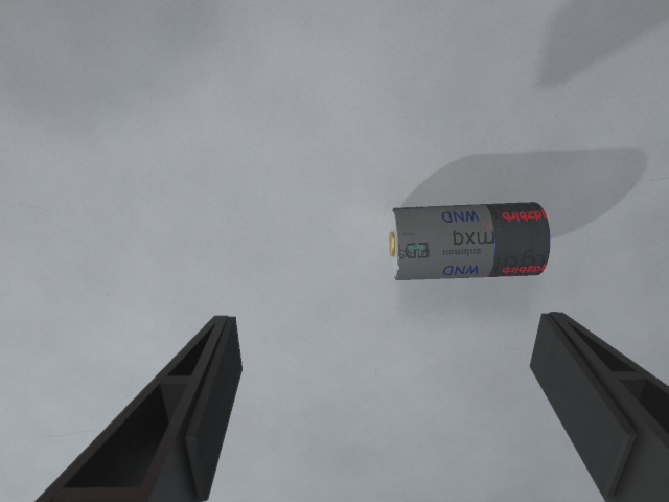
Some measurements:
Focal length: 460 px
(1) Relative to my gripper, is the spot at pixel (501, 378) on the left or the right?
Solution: That's right.
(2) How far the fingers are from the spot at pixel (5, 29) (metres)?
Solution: About 0.157 m straight-line.
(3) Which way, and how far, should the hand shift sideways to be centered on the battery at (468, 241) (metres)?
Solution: That's 0.031 m to the right.
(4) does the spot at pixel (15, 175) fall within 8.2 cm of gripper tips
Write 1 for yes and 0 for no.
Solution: 0
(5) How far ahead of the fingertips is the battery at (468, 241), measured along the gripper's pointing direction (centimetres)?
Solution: I'd say 4.1 cm.
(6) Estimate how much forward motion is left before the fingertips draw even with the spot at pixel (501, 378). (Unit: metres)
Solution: Roughly 0.063 m.
